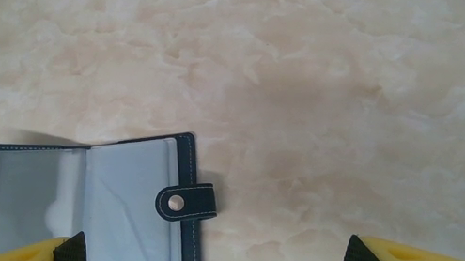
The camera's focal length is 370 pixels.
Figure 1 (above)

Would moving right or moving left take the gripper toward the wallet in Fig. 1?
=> Left
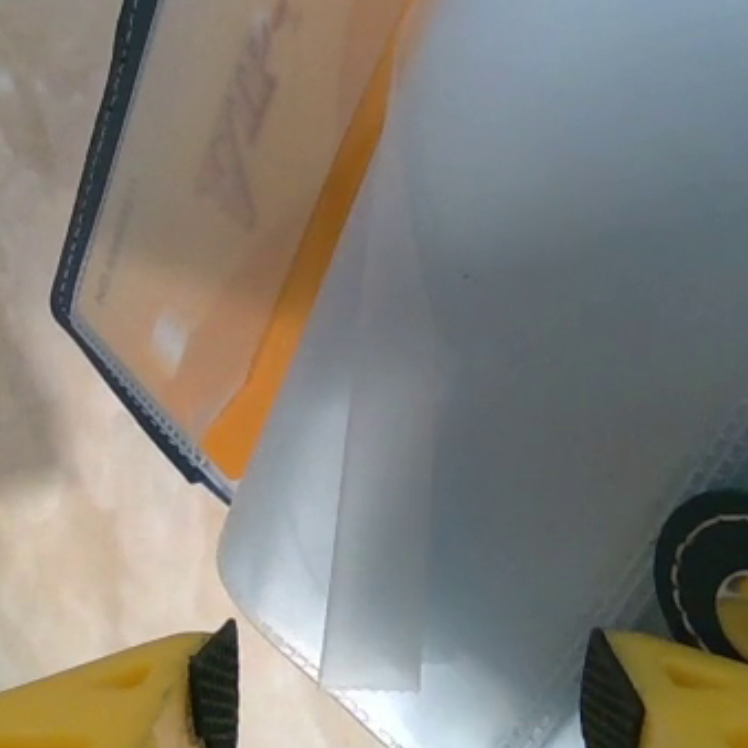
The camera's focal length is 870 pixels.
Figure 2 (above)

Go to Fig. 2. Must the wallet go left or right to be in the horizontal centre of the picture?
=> Left
